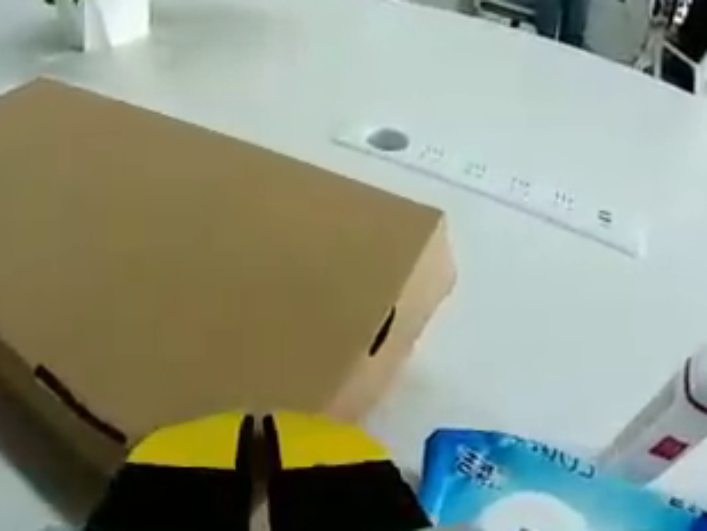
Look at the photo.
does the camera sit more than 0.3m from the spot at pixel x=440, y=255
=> no
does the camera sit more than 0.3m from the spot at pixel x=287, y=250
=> no
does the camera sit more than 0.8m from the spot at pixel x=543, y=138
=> no
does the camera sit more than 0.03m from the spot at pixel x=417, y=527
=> yes
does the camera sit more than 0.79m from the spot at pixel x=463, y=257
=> no
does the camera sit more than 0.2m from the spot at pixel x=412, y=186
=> yes
